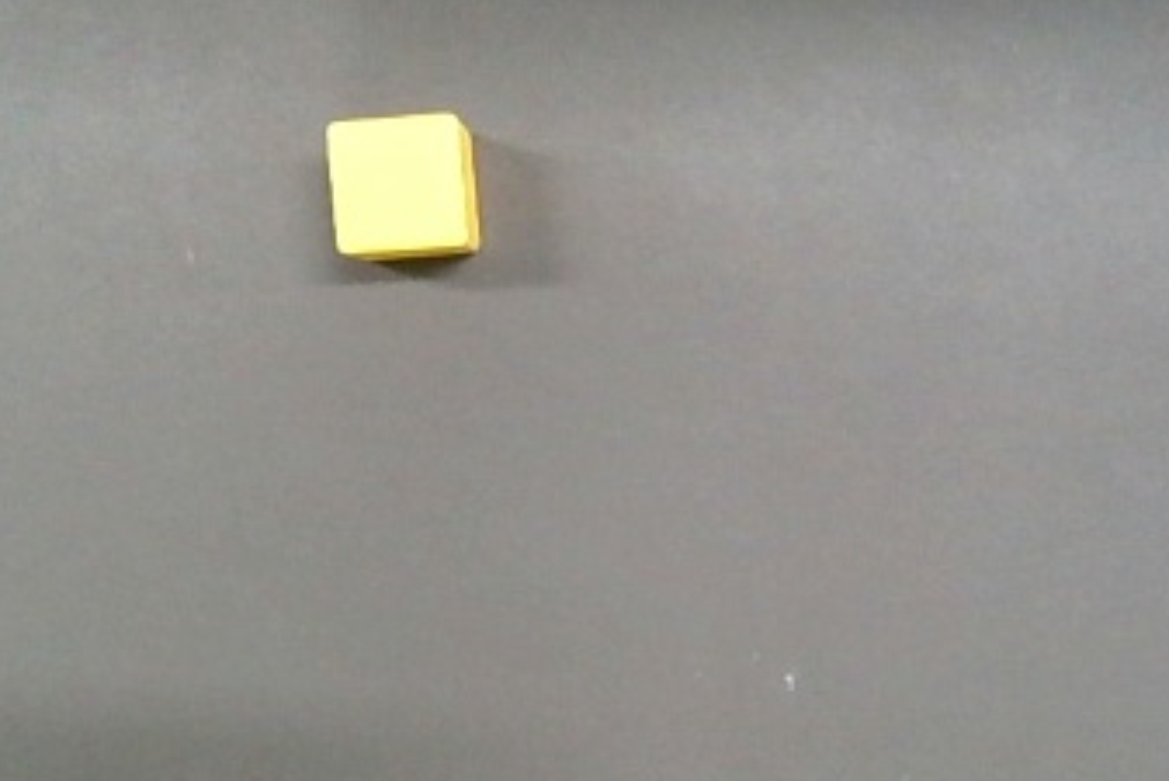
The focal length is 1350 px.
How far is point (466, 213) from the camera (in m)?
0.509
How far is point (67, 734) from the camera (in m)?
0.585
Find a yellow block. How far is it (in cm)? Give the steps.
Pixel: (400, 171)
Edges: (334, 192), (472, 181)
Size in the image = sqrt((472 - 334)^2 + (192 - 181)^2) = 138 px
True size ≈ 5.2 cm
Depth = focal length * true size / size in the image = 1350 * 5.2 / 138 = 50.9 cm
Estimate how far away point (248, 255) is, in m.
0.561
